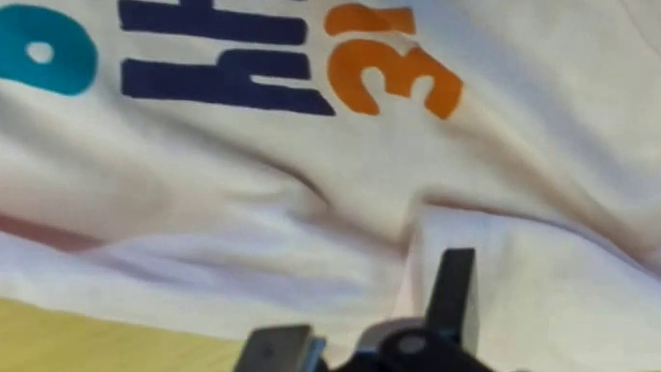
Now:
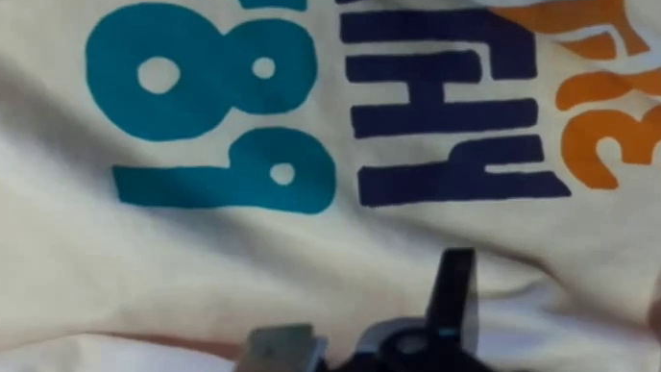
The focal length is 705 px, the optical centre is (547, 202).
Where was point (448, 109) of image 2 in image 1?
[216, 15]
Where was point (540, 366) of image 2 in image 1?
[284, 266]
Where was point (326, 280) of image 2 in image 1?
[83, 160]
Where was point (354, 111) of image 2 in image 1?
[122, 3]
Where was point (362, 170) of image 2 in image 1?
[126, 61]
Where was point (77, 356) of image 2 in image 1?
out of view
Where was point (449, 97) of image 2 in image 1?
[218, 5]
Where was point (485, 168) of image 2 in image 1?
[251, 78]
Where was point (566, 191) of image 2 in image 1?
[330, 111]
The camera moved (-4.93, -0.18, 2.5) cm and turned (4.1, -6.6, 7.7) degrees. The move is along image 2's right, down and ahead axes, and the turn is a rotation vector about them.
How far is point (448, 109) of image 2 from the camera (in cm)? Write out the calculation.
Match in image 1: (216, 15)
Lens distortion: small
Corrected for the turn = (216, 15) rotated by (-4.1, 6.6, -7.7) degrees = (297, 113)
Shift in x = 297 - 448 = -151 px
Pixels from centre = 297 - 547 = -250 px
Depth = (focal length * move right - pixels from centre * move ahead) / shift = (705 * (-4.93) - (-250) * 2.5) / (-151) = (-3475.65 - (-625)) / (-151) = -2850.65 / (-151) = 18.9 cm
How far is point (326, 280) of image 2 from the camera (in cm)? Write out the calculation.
Match in image 1: (83, 160)
Lens distortion: small
Corrected for the turn = (83, 160) rotated by (-4.1, 6.6, -7.7) degrees = (193, 265)
Shift in x = 193 - 326 = -133 px
Pixels from centre = 193 - 547 = -354 px
Depth = (focal length * move right - pixels from centre * move ahead) / shift = (705 * (-4.93) - (-354) * 2.5) / (-133) = (-3475.65 - (-885)) / (-133) = -2590.65 / (-133) = 19.5 cm
